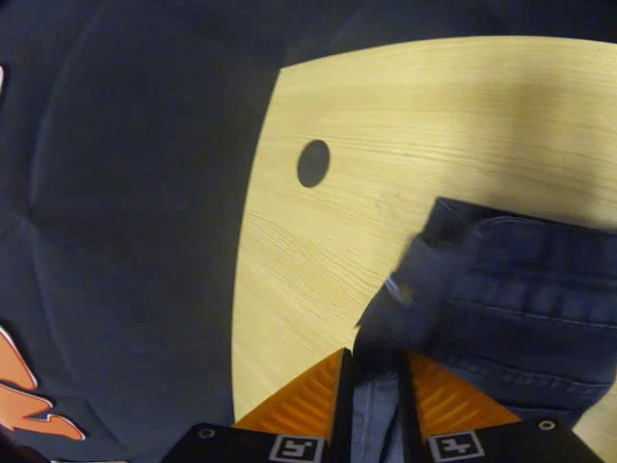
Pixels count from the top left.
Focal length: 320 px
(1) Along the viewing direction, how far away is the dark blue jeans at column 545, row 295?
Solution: 133 mm.
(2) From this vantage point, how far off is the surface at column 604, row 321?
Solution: 104 mm.
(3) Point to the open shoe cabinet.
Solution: Not in view.
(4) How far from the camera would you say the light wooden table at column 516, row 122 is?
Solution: 161 mm.
